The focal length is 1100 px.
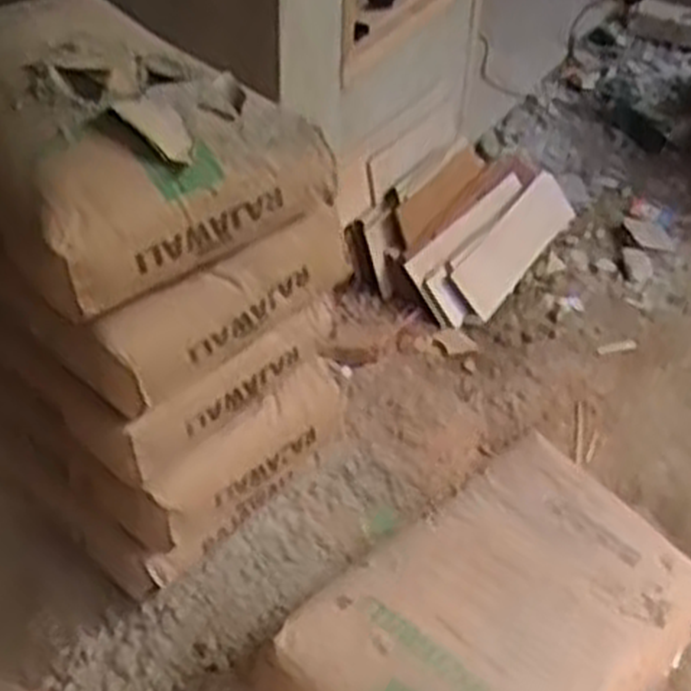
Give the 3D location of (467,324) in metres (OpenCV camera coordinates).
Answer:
(0.273, -0.046, 2.435)

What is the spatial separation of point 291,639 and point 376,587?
140 mm

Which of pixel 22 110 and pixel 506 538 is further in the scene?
pixel 506 538

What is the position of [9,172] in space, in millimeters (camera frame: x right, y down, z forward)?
(-386, -199, 1307)

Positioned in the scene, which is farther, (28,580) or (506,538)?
(28,580)

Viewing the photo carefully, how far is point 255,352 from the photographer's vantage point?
151.2 centimetres

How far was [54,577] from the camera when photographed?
1.667 meters

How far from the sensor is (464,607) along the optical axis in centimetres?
138.5

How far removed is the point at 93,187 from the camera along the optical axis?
1.259 m

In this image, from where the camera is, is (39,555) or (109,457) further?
(39,555)

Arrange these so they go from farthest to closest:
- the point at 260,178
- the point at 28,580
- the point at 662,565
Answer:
the point at 28,580 > the point at 662,565 > the point at 260,178

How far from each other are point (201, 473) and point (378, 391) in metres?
0.732

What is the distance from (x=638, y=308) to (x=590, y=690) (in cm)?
137.6

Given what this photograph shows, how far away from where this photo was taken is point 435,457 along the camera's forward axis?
2.072 meters

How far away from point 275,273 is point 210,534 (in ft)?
1.289

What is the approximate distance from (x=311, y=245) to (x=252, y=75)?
2.450 ft

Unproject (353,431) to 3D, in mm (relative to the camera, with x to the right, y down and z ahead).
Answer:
(16, 160, 2032)

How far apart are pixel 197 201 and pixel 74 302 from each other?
185 mm

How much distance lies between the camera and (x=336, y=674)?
4.297 feet

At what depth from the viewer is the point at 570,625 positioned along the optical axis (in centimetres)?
137.9

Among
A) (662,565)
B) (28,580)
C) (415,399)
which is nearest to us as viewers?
(662,565)

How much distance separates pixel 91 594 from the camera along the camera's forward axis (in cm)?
164.0

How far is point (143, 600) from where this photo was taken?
1.639 meters
